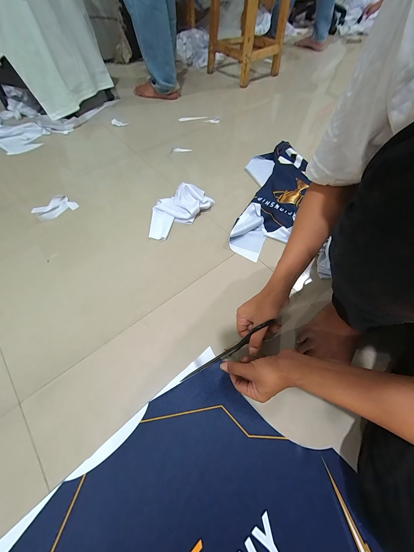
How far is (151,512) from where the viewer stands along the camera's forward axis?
1.066ft

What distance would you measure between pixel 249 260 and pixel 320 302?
0.208 meters

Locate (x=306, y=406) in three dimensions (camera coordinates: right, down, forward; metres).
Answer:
(0.192, 0.253, 0.396)

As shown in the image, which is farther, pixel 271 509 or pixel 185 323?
pixel 185 323

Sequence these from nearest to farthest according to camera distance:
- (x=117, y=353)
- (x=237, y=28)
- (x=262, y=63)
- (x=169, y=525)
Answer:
(x=169, y=525)
(x=117, y=353)
(x=262, y=63)
(x=237, y=28)

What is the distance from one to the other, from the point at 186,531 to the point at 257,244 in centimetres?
59.5

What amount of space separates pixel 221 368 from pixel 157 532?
250 millimetres

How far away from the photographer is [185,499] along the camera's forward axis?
334 millimetres

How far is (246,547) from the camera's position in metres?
0.303

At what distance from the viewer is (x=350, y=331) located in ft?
1.357

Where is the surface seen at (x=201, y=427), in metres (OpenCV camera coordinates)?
(-0.009, 0.280, 0.384)

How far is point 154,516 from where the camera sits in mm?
322

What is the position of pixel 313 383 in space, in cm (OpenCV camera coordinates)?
(15.8, 16.1, 30.6)

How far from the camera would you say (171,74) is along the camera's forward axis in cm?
105.6

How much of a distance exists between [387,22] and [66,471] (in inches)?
27.80

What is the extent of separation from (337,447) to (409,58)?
527 millimetres

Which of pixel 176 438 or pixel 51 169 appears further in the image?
pixel 51 169

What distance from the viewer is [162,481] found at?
346 millimetres

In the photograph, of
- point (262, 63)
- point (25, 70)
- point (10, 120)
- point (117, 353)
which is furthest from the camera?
point (262, 63)

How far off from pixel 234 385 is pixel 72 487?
1.001 feet

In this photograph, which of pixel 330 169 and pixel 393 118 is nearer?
pixel 393 118

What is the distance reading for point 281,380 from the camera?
330mm

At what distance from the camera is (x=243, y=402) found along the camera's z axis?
40.2cm
